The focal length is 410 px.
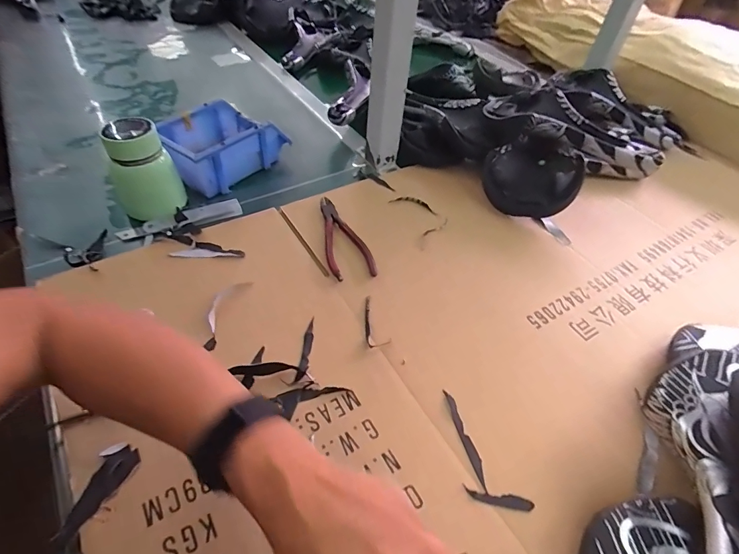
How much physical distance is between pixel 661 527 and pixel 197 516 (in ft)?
1.190

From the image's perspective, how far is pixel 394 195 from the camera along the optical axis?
24.29 inches

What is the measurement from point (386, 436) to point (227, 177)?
43.9 centimetres

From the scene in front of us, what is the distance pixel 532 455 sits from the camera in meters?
0.380

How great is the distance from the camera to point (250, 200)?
24.51 inches

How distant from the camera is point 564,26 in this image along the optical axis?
98.4cm

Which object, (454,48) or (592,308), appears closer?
(592,308)

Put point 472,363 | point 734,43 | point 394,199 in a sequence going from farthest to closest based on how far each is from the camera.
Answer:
point 734,43 → point 394,199 → point 472,363

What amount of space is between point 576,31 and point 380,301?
0.929m

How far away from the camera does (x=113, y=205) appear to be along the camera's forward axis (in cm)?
60.1

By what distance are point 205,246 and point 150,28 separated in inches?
35.22

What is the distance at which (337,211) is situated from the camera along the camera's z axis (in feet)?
1.914

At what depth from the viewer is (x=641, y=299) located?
0.527 meters

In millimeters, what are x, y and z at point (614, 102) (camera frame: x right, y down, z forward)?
(462, -329, 769)

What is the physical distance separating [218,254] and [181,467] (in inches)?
9.94

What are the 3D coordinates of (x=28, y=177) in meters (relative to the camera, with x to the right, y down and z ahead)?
(-0.527, -0.154, 0.633)

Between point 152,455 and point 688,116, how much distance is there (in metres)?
1.031

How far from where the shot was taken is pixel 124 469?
347 mm

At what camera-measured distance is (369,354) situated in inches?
17.38

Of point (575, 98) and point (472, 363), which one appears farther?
point (575, 98)

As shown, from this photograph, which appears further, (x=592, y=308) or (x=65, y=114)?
(x=65, y=114)

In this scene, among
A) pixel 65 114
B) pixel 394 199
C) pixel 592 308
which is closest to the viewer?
pixel 592 308

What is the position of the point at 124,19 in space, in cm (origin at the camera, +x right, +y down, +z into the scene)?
(-64.2, -67.4, 107.0)
